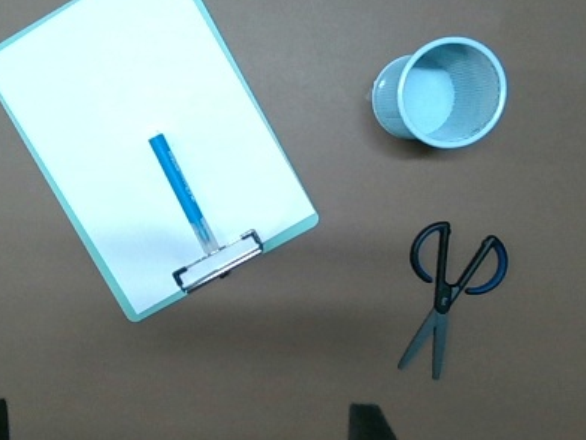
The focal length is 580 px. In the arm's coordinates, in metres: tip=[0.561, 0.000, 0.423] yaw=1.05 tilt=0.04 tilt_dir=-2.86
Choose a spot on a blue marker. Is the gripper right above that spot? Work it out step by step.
Blue marker: pixel (160, 145)
Going straight down, the gripper lands at: (218, 229)
Offset right in the picture: about -0.055 m
Offset up in the picture: about 0.084 m
Picture right, in the arm's axes = (cos(yaw), sin(yaw)) = (cos(1.05), sin(1.05)) = (0.498, 0.867)
Picture up, in the arm's axes = (-sin(yaw), cos(yaw)) = (-0.867, 0.498)
Move = offset right * picture right + offset up * picture up = -0.055 * (0.498, 0.867) + 0.084 * (-0.867, 0.498) = (-0.100, -0.006) m
New position = tip + move = (0.561, 0.000) + (-0.100, -0.006) = (0.461, -0.006) m
Length of the move = sqrt((-0.100)^2 + (-0.006)^2) = 0.100 m
Lined up (within 0.02 m)? 0.100 >= 0.02, so no
